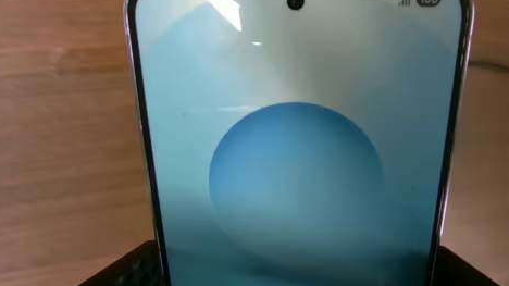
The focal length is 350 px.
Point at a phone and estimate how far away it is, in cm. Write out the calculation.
Pixel: (299, 64)
Endpoints: (145, 151), (450, 151)
Apparent size = 450 - 145 = 305 px
True size ~ 7.1 cm
Depth = focal length * true size / apparent size = 350 * 7.1 / 305 = 8.1 cm
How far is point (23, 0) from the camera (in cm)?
19.0
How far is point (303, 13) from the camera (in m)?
0.072
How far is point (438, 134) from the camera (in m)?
0.080
